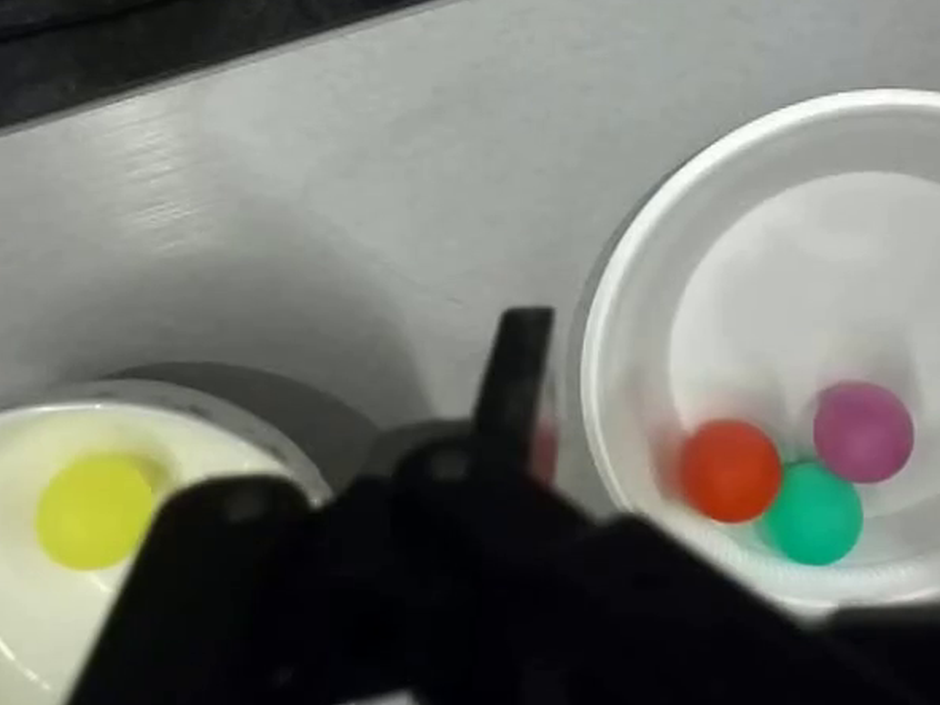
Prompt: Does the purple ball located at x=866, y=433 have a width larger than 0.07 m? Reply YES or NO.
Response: NO

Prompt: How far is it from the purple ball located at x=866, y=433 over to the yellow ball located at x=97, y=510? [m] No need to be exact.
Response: approx. 0.29 m

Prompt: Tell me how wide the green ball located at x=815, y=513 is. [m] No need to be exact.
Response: approx. 0.03 m

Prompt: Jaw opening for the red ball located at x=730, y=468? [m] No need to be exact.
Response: approx. 0.04 m

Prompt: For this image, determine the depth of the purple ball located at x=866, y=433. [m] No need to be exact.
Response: approx. 0.45 m

